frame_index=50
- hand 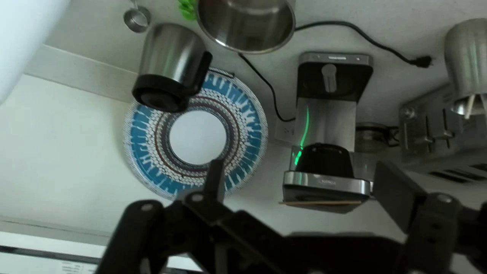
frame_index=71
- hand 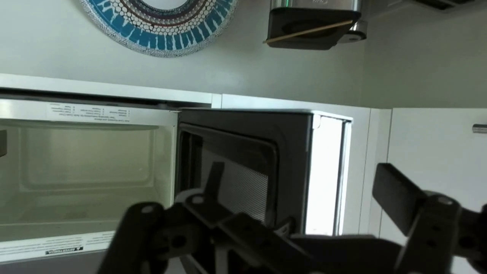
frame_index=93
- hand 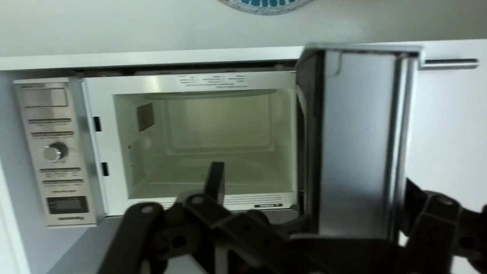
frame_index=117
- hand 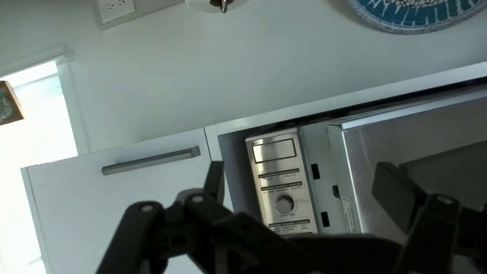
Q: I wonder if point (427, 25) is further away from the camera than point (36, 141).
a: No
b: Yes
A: a
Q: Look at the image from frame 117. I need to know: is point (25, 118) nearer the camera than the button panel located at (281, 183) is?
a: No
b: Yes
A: a
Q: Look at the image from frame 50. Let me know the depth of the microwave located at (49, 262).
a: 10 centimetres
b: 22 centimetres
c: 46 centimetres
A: c
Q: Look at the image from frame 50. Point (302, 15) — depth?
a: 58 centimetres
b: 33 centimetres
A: a
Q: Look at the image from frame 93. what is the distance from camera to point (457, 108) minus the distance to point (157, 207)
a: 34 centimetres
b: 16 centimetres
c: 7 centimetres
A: a
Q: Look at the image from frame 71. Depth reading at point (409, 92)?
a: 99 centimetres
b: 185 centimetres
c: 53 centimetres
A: a
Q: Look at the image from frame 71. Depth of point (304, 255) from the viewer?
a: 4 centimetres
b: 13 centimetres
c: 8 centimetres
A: c
